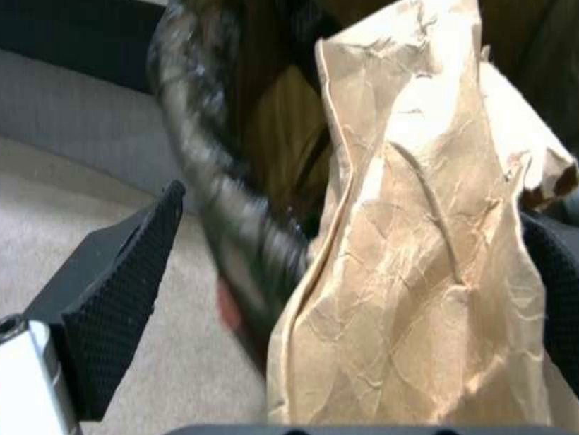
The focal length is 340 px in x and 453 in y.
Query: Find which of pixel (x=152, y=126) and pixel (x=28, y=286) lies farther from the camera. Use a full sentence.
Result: In terms of distance to the camera, between pixel (x=152, y=126) and pixel (x=28, y=286) the larger belongs to pixel (x=152, y=126).
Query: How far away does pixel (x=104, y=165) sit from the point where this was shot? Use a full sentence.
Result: In this image, the depth of pixel (x=104, y=165) is roughly 76.5 cm.
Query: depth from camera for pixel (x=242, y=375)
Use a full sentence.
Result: From the look of it, pixel (x=242, y=375) is 43.3 cm from the camera.
